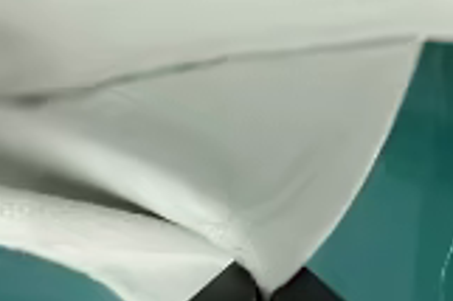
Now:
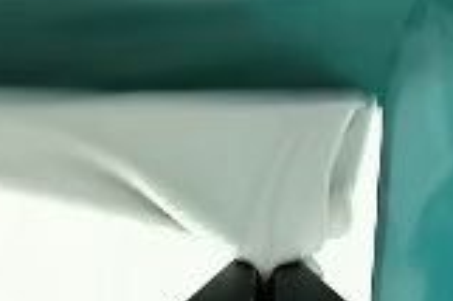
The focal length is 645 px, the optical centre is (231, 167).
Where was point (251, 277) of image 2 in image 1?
on the gripper
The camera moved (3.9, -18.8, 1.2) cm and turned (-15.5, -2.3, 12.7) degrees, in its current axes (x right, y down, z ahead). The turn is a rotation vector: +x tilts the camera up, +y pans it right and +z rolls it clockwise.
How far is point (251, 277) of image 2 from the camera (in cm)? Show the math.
Match in image 1: it moves with the camera, so can't triangulate
Depth by eye ≈ 14.4 cm
